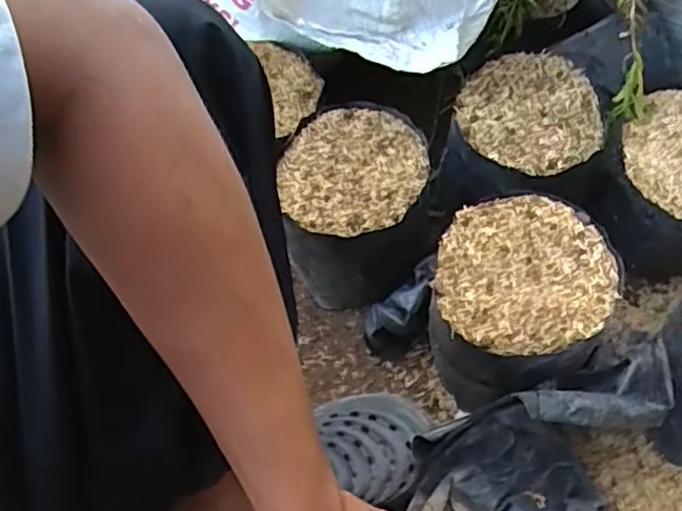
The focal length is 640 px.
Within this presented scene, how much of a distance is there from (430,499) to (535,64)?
0.464 meters

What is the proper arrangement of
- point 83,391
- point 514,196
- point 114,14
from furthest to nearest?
1. point 514,196
2. point 83,391
3. point 114,14

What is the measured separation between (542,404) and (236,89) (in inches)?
12.67

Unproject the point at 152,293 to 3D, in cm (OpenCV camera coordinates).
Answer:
(-8.0, 1.6, 27.7)

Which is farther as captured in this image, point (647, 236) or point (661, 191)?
point (647, 236)

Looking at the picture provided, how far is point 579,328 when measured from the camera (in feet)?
1.719

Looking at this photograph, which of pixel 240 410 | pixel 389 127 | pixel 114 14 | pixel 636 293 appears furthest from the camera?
pixel 636 293

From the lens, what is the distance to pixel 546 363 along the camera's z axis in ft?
1.770

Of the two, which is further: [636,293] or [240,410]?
[636,293]

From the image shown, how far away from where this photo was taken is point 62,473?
35.1 cm

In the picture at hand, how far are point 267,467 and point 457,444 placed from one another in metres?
0.282

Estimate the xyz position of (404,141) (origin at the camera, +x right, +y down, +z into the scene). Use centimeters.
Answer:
(6.6, -11.8, 65.8)

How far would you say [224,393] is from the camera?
11.89 inches

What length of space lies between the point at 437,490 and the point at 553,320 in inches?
7.06

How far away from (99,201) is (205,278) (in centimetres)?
5.3

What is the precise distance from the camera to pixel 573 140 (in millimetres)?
630

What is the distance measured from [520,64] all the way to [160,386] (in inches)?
20.82

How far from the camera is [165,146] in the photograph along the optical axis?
26.2 centimetres

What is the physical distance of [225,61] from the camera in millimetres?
365

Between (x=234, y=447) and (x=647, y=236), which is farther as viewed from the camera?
(x=647, y=236)

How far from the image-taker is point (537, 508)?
0.556m

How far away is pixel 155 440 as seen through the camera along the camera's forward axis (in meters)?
0.360

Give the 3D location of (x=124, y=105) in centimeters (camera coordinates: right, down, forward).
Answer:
(-8.3, -5.8, 25.0)
